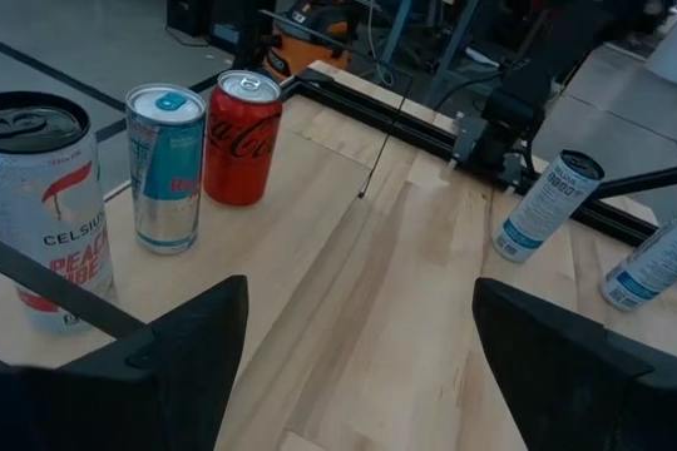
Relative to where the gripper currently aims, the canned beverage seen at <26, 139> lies 15.5 centimetres to the left and 3.1 centimetres up.
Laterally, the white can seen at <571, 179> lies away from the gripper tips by 26.1 centimetres to the right.
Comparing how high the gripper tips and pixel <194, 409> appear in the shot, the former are higher.
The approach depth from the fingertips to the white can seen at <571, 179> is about 36.1 centimetres.
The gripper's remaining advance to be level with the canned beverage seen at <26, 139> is 9.5 centimetres.
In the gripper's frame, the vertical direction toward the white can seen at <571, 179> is down.
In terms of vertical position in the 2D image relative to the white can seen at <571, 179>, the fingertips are further down.
